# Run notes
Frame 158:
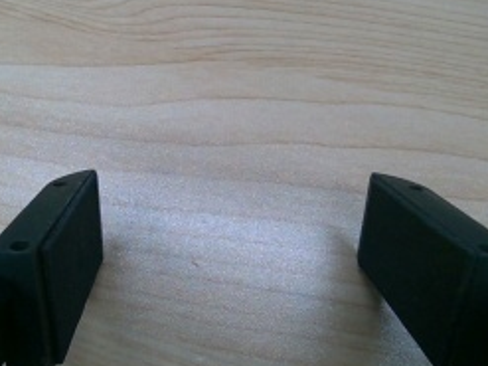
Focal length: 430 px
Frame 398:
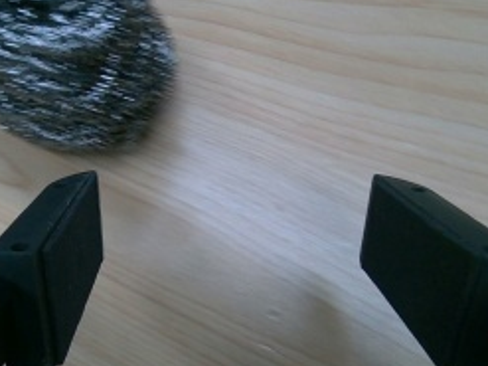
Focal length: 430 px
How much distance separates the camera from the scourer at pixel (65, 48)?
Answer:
Maybe 4.1 inches.
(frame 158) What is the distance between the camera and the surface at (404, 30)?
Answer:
Somewhere near 5.9 inches.
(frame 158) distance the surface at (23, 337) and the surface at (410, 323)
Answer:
Looks like 2.6 inches.
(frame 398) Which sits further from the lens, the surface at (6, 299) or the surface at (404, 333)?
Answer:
The surface at (404, 333) is further.
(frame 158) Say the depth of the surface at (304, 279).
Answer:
It's 4.1 inches away.
